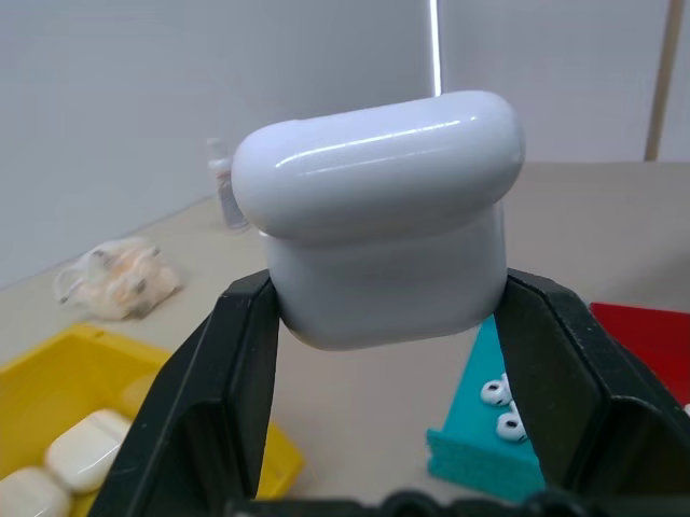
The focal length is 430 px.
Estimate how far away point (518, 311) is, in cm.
8.5
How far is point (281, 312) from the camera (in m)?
0.091
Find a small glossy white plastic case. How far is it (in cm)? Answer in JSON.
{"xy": [380, 221], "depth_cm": 7.2}
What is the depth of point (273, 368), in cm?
8.7
